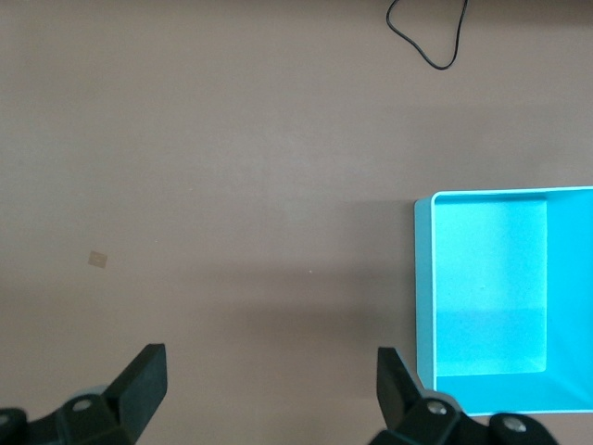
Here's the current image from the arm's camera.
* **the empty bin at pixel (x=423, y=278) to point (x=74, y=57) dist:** 0.659 m
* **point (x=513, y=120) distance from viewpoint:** 0.584 m
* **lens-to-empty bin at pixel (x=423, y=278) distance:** 0.546 m
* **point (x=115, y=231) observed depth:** 0.587 m
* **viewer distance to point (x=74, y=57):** 0.576 m
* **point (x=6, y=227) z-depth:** 0.586 m
